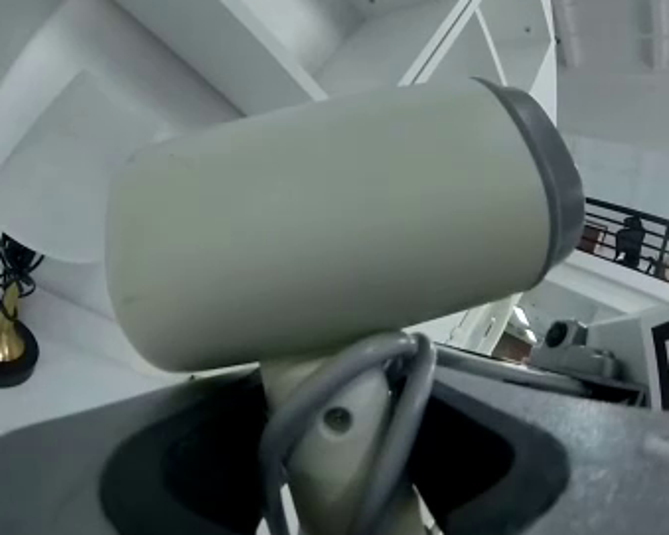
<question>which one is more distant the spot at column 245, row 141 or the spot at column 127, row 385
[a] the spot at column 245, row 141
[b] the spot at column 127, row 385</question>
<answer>[b] the spot at column 127, row 385</answer>
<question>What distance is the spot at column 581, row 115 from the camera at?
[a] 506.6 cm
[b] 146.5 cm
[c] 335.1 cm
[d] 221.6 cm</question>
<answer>[c] 335.1 cm</answer>
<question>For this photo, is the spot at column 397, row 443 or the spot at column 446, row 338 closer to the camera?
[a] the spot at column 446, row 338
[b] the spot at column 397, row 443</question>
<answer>[b] the spot at column 397, row 443</answer>
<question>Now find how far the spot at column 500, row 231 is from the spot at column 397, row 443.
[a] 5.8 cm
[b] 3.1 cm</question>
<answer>[a] 5.8 cm</answer>
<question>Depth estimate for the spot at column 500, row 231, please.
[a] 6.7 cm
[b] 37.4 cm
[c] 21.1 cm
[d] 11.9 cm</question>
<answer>[a] 6.7 cm</answer>
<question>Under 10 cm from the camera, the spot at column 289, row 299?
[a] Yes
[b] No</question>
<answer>[a] Yes</answer>
